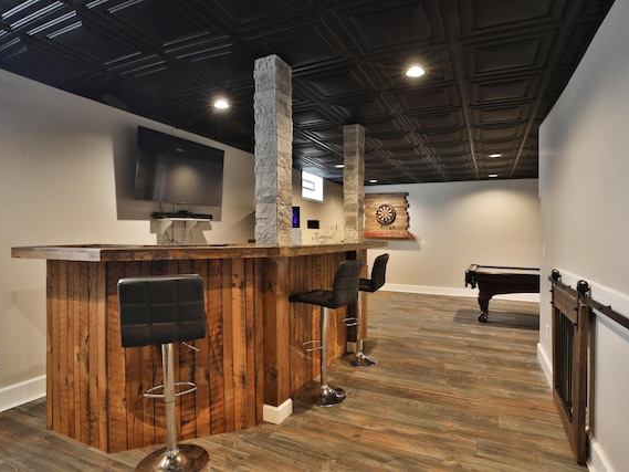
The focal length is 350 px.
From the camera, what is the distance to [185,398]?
2249mm

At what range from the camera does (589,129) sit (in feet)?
6.65

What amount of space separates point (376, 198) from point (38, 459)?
7.33 metres

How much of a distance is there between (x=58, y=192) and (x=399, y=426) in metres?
3.38

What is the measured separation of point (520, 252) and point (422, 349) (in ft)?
14.7

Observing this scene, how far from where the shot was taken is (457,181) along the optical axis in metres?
7.59

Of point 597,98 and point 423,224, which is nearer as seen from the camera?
point 597,98

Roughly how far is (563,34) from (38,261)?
14.0 ft

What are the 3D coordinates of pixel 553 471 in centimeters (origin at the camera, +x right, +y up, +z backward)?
(132, -131, -187)

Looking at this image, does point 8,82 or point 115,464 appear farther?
point 8,82

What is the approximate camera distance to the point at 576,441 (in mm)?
1948

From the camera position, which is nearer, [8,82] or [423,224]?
[8,82]

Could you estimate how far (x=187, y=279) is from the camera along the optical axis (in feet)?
6.05

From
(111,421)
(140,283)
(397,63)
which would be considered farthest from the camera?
(397,63)

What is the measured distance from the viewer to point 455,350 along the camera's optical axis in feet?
12.9

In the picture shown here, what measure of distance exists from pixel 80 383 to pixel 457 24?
3.21m

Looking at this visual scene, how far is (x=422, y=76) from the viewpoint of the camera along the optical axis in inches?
110

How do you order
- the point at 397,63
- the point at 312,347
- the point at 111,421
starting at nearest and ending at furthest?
the point at 111,421 → the point at 397,63 → the point at 312,347

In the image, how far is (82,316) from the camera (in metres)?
2.18

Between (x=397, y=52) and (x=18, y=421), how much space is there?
3767 millimetres

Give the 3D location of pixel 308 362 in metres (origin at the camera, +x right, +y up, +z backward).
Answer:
(-0.05, -1.11, -3.07)

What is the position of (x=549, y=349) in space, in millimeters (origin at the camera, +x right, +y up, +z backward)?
(2211, -1069, -3161)

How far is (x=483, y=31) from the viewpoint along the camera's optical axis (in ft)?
7.10
